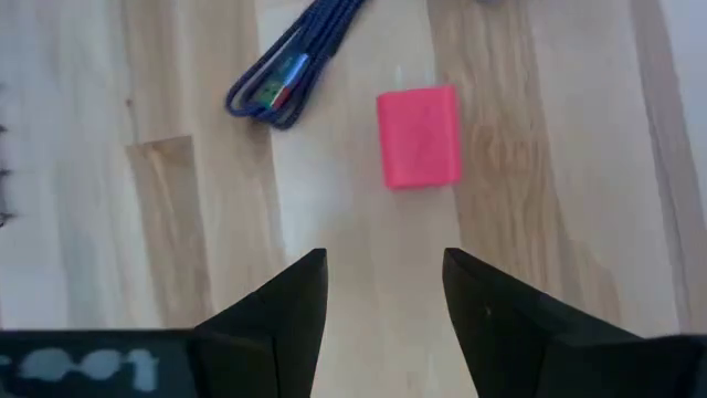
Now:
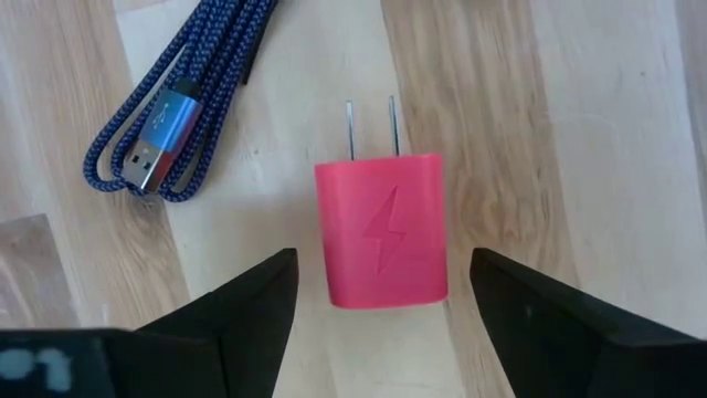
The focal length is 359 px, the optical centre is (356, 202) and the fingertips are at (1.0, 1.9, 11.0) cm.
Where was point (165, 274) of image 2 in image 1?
[263, 181]
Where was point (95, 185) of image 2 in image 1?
[231, 111]
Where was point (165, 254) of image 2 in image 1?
[265, 167]
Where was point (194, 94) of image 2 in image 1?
[307, 52]
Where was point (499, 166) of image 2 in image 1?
[503, 120]
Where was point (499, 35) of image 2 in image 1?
[507, 32]
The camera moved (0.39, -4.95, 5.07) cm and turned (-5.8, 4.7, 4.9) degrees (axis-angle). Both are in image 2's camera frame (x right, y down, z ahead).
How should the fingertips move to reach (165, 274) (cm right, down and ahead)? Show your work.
In image 1: (263, 181)
Lens distortion: small
Corrected for the turn = (263, 181) rotated by (5.8, -4.7, -4.9) degrees = (227, 153)
Parallax in y = 153 − 274 = -121 px
Pixels from centre = 153 − 202 = -49 px
Depth = (focal length × move down − pixels from centre × move ahead) ÷ parallax = (359 × (-4.95) − (-49) × 5.07) ÷ (-121) = (-1777.05 − (-248.43)) ÷ (-121) = -1528.62 ÷ (-121) = 12.6 cm
Right of the camera = (x − centre x) × depth ÷ focal length = (165 − 356) × 12.6 ÷ 359 = -6.7 cm
Down from the camera = (y − centre y) × depth ÷ focal length = (274 − 202) × 12.6 ÷ 359 = 2.5 cm
Offset = (right, down, depth) − fingertips = (-6.7, 2.5, 12.6) − (1.0, 1.9, 11.0) = (-7.7, 0.6, 1.6) cm
Would the fingertips close on that exact spot? no
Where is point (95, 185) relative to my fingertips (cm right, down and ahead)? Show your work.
In image 1: (231, 111)
Lens distortion: small
Corrected for the turn = (231, 111) rotated by (5.8, -4.7, -4.9) degrees = (183, 81)
Parallax in y = 81 − 185 = -104 px
Pixels from centre = 81 − 202 = -121 px
Depth = (focal length × move down − pixels from centre × move ahead) ÷ parallax = (359 × (-4.95) − (-121) × 5.07) ÷ (-104) = (-1777.05 − (-613.47)) ÷ (-104) = -1163.58 ÷ (-104) = 11.2 cm
Right of the camera = (x − centre x) × depth ÷ focal length = (95 − 356) × 11.2 ÷ 359 = -8.1 cm
Down from the camera = (y − centre y) × depth ÷ focal length = (185 − 202) × 11.2 ÷ 359 = -0.5 cm
Offset = (right, down, depth) − fingertips = (-8.1, -0.5, 11.2) − (1.0, 1.9, 11.0) = (-9.1, -2.4, 0.2) cm
Would the fingertips close on that exact spot? no
